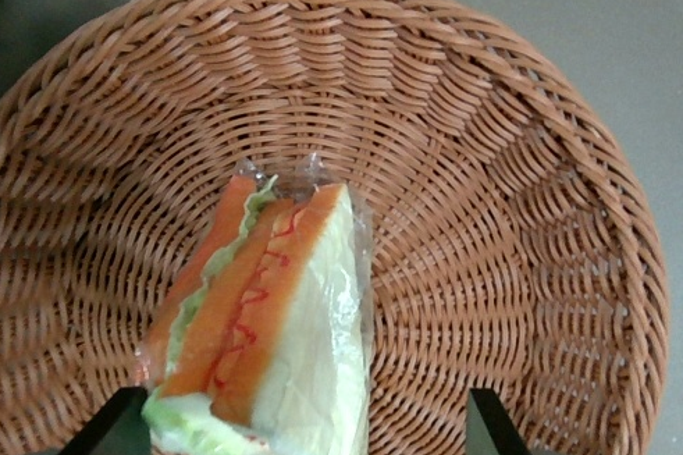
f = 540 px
Which horizontal direction in the frame should the gripper slide to get away from the basket at (530, 235)?
A. left
B. right
-> A
what vertical direction in the picture gets the gripper away from the basket at (530, 235), down or up?
A. down
B. up
-> A
From the camera's point of view, does the sandwich at (281, 331) need to move closer or farther to get to the basket at (530, 235)?
A. farther
B. closer
-> A
Given that the sandwich at (281, 331) won't move, must the basket at (530, 235) go left or right to reach it?
A. left
B. right
-> A
Judging by the image, which way, down or up, should the sandwich at (281, 331) go to reach the basket at (530, 235)?
A. down
B. up
-> B
